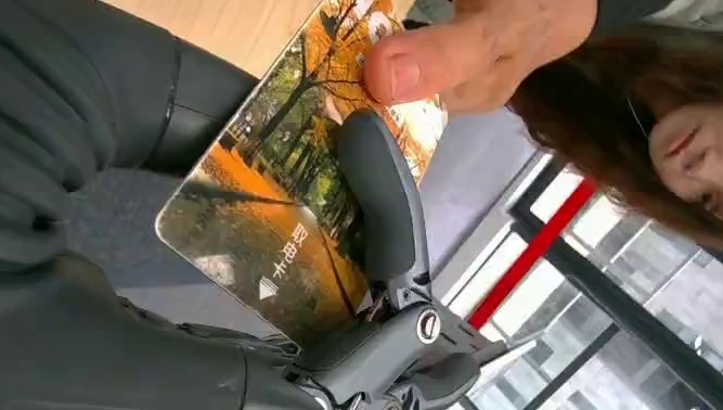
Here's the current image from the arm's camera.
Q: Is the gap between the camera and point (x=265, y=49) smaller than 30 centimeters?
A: No.
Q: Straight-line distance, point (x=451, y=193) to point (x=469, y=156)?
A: 27 centimeters.
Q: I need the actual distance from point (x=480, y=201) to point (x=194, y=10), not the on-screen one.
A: 281 centimeters.
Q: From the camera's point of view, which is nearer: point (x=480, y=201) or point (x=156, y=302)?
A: Point (x=156, y=302).
